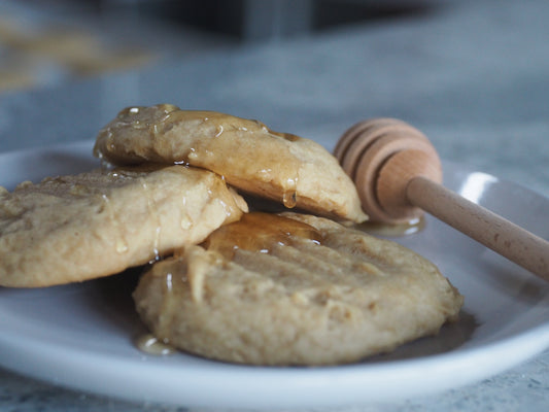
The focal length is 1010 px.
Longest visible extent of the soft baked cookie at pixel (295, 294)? 0.068 m.
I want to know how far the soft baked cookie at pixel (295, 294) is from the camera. 0.207 m.
